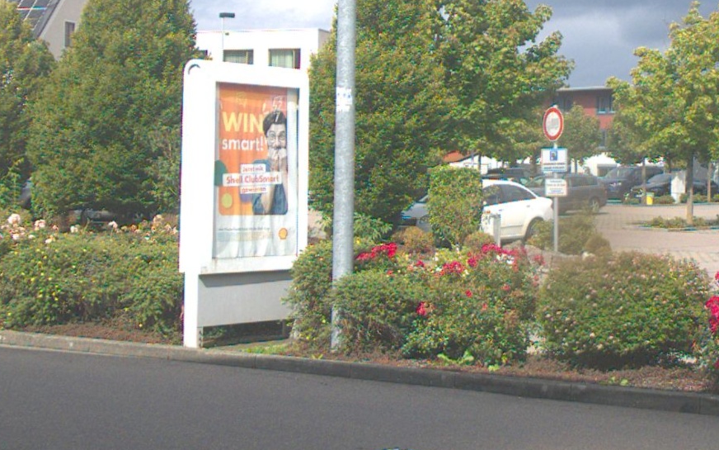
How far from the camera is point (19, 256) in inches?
543

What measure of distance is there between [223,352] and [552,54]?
21.8 metres

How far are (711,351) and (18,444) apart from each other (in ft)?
15.7

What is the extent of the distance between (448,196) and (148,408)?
52.2ft

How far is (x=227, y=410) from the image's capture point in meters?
9.44

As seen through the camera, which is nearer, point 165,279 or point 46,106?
point 165,279

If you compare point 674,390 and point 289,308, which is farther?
point 289,308

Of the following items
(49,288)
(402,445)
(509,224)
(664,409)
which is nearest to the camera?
(402,445)

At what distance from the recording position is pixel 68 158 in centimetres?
3309

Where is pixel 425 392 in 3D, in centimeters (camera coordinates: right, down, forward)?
(50, 121, 1014)

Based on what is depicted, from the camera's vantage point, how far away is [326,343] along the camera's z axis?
12744 millimetres

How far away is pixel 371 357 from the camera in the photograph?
38.0 feet

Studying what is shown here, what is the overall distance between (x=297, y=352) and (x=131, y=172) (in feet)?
69.4

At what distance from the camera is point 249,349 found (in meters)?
12.5

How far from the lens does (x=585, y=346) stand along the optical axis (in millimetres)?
10296

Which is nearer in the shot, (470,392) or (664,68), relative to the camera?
(470,392)

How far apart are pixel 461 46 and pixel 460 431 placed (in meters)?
22.5

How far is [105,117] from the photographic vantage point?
32132 millimetres

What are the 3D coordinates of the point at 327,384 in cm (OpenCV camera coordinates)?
(-24, 119, 1054)

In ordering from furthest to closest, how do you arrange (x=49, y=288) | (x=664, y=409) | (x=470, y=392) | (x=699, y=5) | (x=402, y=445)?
1. (x=699, y=5)
2. (x=49, y=288)
3. (x=470, y=392)
4. (x=664, y=409)
5. (x=402, y=445)

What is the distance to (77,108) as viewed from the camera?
32617 mm

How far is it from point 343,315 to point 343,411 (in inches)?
96.5

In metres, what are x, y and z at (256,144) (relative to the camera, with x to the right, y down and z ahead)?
(-1.04, -0.77, 13.52)
